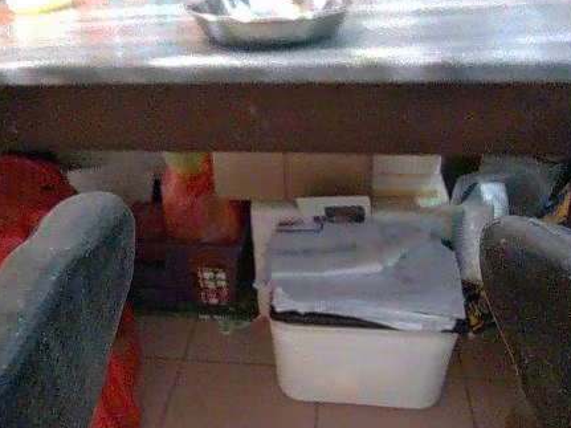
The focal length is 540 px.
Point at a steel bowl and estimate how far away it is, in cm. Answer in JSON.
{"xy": [249, 23], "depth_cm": 45.6}
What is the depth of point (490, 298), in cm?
10.1
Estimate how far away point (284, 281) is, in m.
0.898
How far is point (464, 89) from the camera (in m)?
0.460
